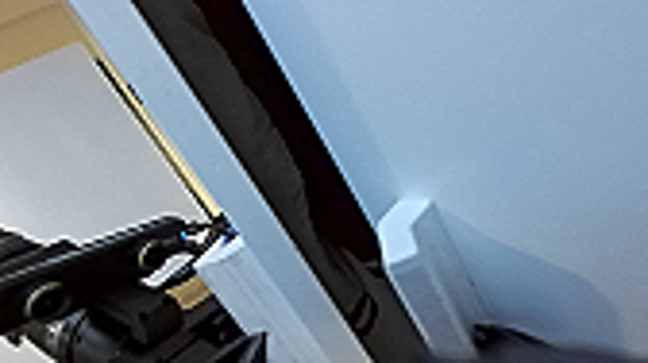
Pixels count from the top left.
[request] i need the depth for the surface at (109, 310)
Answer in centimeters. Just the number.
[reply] 16.8
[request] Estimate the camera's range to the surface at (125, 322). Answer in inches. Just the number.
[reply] 6.6
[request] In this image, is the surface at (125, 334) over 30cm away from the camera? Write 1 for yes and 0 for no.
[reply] 0
